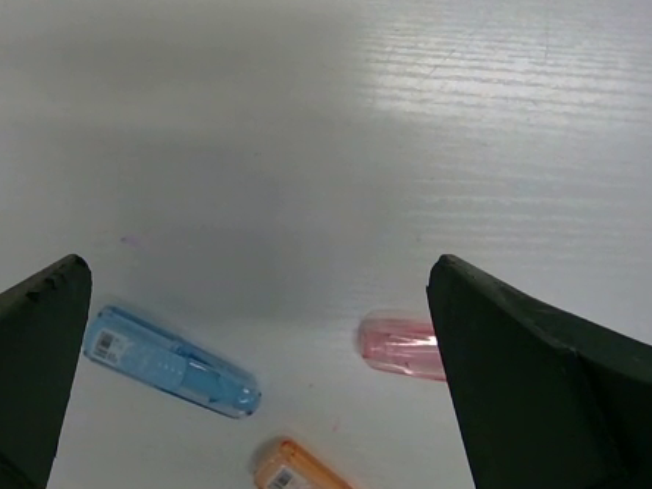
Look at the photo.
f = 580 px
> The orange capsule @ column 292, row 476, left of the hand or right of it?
It's right for the orange capsule @ column 292, row 476.
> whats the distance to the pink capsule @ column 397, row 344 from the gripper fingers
About 0.12 meters straight-line.
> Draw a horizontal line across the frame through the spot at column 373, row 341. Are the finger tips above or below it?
In the frame, the finger tips are above the spot at column 373, row 341.
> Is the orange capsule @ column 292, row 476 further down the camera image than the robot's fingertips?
Yes.
